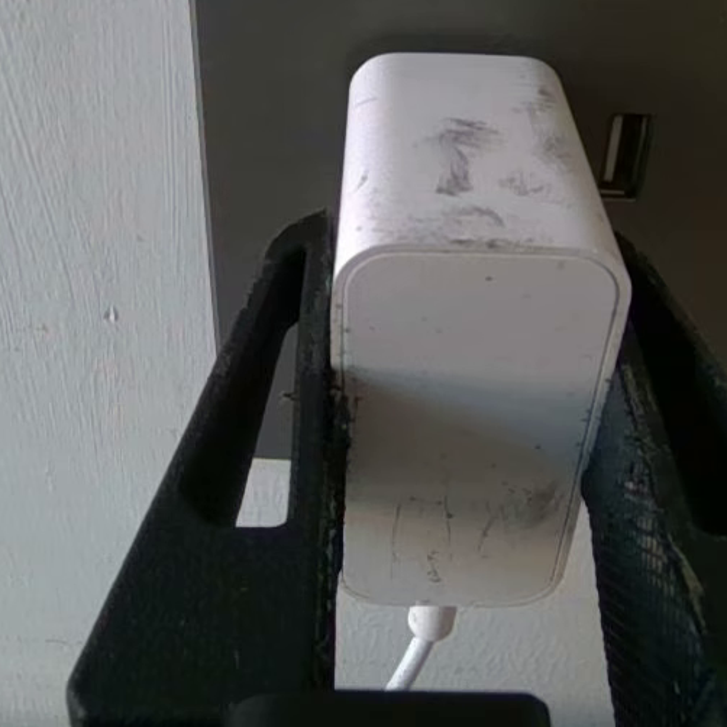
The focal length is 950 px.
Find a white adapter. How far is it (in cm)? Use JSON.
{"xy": [478, 333], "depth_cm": 9.6}
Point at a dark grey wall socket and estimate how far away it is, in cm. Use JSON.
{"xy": [529, 15], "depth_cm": 12.9}
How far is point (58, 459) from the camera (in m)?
0.19
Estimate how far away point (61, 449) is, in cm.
18.5
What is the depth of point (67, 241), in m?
0.16
